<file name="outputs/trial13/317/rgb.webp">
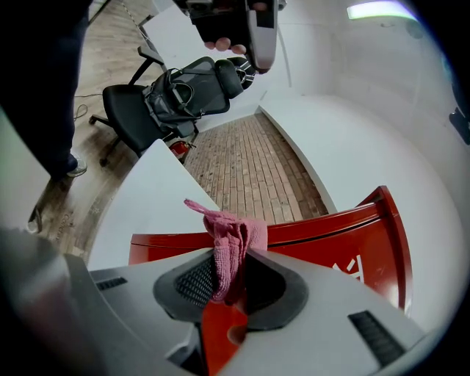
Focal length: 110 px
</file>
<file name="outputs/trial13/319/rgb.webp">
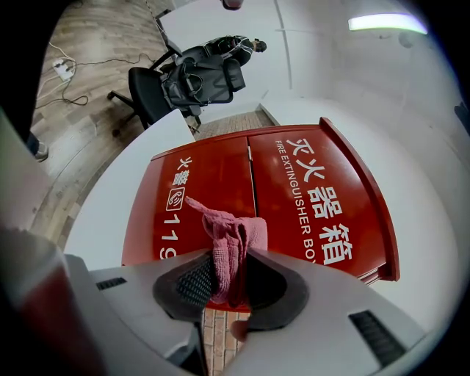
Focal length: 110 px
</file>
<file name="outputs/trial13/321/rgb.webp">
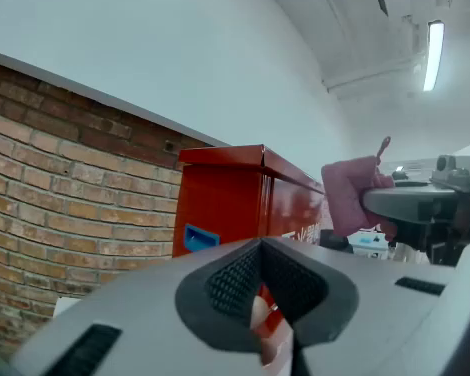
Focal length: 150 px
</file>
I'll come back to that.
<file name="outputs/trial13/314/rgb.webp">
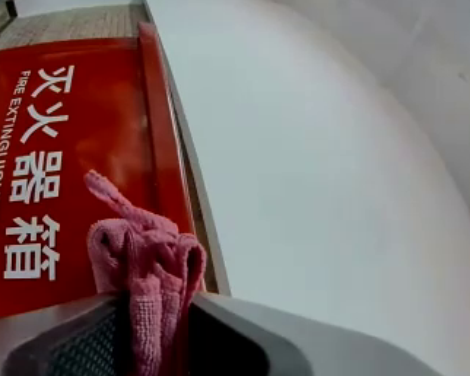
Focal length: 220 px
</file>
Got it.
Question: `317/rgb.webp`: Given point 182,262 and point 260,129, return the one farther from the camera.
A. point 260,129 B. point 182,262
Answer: A

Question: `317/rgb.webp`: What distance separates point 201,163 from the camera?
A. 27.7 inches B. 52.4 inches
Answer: B

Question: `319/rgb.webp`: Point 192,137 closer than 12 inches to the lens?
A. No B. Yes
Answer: A

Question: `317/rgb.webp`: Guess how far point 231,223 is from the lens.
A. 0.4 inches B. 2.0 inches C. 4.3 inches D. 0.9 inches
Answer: C

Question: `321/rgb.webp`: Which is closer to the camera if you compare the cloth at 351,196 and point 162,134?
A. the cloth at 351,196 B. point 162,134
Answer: A

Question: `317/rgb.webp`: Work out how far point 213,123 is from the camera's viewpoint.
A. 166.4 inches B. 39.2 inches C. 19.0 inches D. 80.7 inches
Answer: D

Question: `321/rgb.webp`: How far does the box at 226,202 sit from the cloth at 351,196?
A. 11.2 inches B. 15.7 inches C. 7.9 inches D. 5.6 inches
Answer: D

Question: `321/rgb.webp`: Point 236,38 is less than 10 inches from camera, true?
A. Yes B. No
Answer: B

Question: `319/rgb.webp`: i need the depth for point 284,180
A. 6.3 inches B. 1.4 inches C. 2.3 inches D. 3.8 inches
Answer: A

